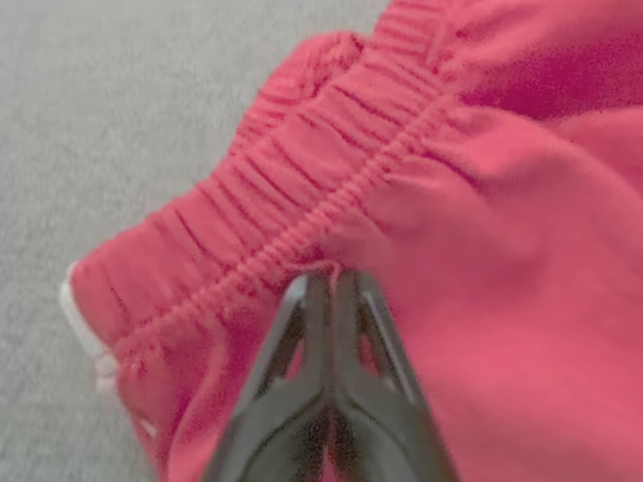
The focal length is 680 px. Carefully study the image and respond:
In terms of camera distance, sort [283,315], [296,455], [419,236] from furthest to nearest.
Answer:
1. [419,236]
2. [283,315]
3. [296,455]

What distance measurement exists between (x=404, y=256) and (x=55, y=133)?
0.474 feet

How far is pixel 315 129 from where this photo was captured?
13.8 centimetres

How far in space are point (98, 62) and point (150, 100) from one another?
47 mm

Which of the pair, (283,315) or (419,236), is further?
(419,236)

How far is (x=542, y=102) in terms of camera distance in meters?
0.138

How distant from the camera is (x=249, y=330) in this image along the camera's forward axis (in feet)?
0.402

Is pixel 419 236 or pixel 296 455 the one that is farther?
pixel 419 236

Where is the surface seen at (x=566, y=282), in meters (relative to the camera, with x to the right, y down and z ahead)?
(0.040, 0.007, 0.109)

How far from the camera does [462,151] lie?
12.3cm

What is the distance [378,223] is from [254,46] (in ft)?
0.410

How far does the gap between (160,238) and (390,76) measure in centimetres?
5.8

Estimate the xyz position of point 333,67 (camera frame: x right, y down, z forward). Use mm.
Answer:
(3, -40, 156)

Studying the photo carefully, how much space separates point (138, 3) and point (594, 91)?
8.31 inches

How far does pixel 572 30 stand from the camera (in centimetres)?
13.3

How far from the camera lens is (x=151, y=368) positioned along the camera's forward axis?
12.4 centimetres

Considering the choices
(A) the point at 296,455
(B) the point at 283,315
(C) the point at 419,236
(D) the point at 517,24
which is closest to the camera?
(A) the point at 296,455

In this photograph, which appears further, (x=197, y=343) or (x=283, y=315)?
(x=197, y=343)

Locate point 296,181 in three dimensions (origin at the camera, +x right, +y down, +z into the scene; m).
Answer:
(-0.005, -0.011, 0.132)

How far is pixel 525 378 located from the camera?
0.102m

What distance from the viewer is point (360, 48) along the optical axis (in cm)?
15.9

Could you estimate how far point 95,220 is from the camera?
0.591 ft

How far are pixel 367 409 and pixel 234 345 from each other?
49 mm
